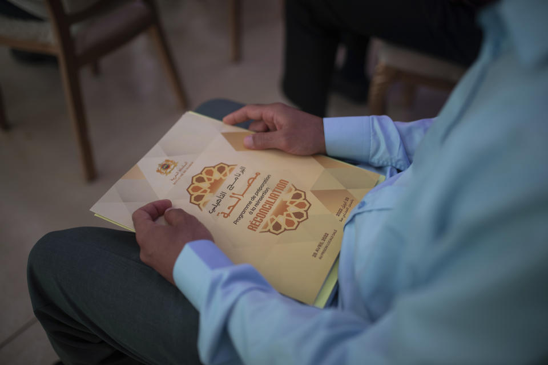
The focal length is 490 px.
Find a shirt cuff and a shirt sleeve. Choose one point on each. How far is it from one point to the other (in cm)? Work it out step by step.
Shirt cuff: at (197, 269), depth ≈ 56.7 cm
Shirt sleeve: at (375, 139), depth ≈ 71.9 cm
Difference across the image ≈ 28.9 cm
Depth difference = 71.9 - 56.7 = 15.2 cm
Straight-line distance = sqrt(difference across the image^2 + depth difference^2) = sqrt(28.9^2 + 15.2^2) = 32.7 cm
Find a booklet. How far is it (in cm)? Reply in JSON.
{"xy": [248, 201], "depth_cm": 66.5}
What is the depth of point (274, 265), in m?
0.617
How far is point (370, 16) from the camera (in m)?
1.024
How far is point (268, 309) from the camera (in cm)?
53.6
